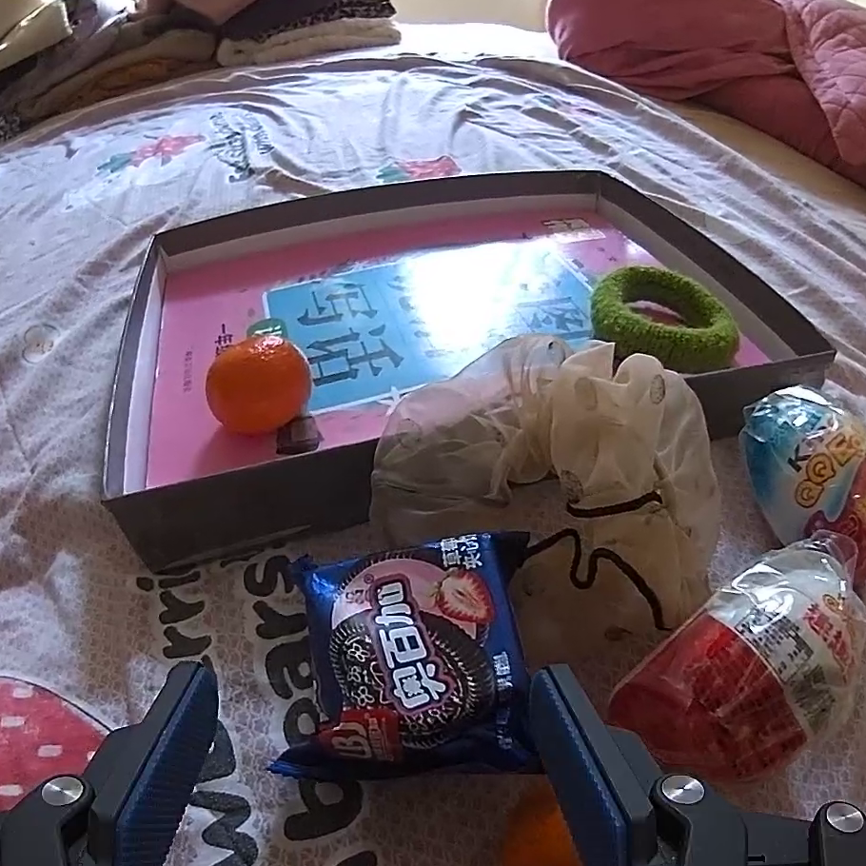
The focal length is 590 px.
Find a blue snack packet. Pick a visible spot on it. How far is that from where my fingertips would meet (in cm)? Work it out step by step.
Where the fingertips would meet: at (378, 672), depth ≈ 13.1 cm
Blue snack packet: at (412, 633), depth ≈ 13.7 cm
Forward = object depth - fingertip depth = 13.7 - 13.1 = 0.6 cm
Right of the fingertips ≈ 0.8 cm
Down from the fingertips ≈ -0.8 cm
Distance = √(forward² + right² + down²) = √(0.6² + 0.8² + (-0.8)²) = 1.3 cm
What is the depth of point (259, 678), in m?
0.162
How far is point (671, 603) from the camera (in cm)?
13.5
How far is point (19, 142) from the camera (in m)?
0.650
